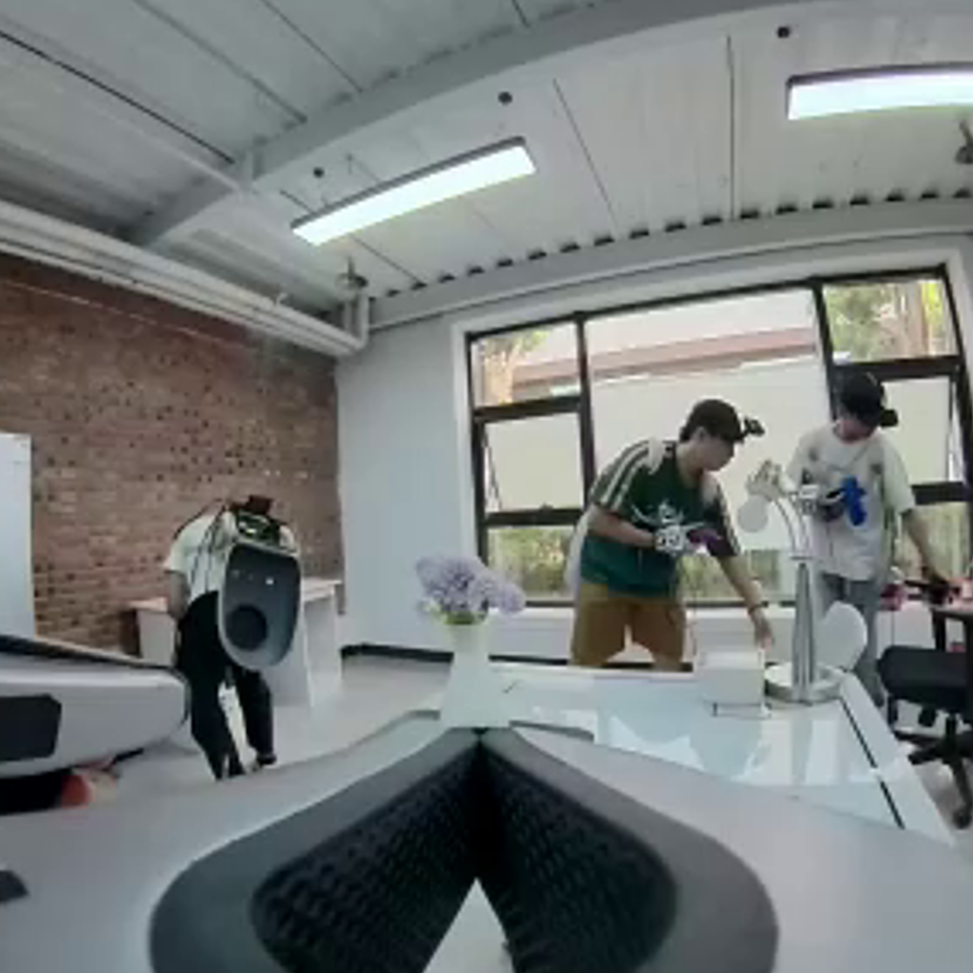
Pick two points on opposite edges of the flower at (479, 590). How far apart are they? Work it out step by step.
Physical size ≈ 12.7 cm
Edges: (425, 590), (520, 590)
Apparent size = 520 − 425 = 95 px
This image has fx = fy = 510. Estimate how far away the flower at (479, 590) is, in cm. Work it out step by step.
Depth = focal length × physical size ÷ apparent size = 510 × 12.7 ÷ 95 = 68.2 cm
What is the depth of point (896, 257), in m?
2.66
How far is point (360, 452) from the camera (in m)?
4.10
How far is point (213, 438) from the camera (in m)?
3.08
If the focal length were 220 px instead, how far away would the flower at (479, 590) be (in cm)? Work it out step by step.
Depth = focal length × physical size ÷ apparent size = 220 × 12.7 ÷ 95 = 29.4 cm
